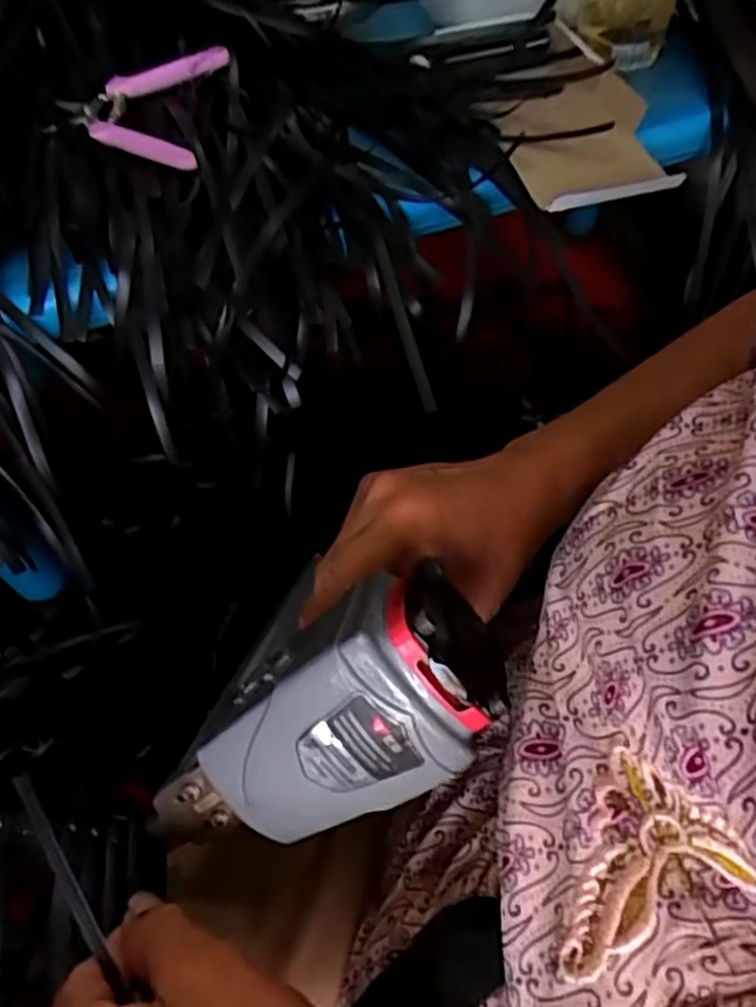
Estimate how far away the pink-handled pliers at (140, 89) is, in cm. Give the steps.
Opposite edges: (56, 104), (230, 57)
Actual size across the line of sight ≈ 13.9 cm
Size in the image = √((230 − 56)² + (104 − 57)²) = 180 px
Focal length ≈ 720 px
Depth = focal length × actual size ÷ size in the image = 720 × 13.9 ÷ 180 = 55.6 cm
